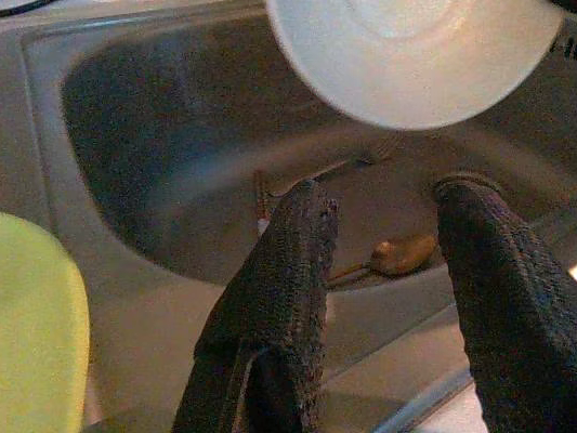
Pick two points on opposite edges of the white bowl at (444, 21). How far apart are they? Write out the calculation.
Real size ≈ 15.9 cm
Edges: (271, 21), (561, 21)
Apparent size = 561 - 271 = 290 px
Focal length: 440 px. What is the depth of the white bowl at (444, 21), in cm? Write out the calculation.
Depth = focal length * real size / apparent size = 440 * 15.9 / 290 = 24.1 cm
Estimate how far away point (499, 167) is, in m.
0.535
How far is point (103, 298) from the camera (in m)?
0.156
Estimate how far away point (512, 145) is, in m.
0.534
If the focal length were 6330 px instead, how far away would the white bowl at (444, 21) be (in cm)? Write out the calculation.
Depth = focal length * real size / apparent size = 6330 * 15.9 / 290 = 347.1 cm
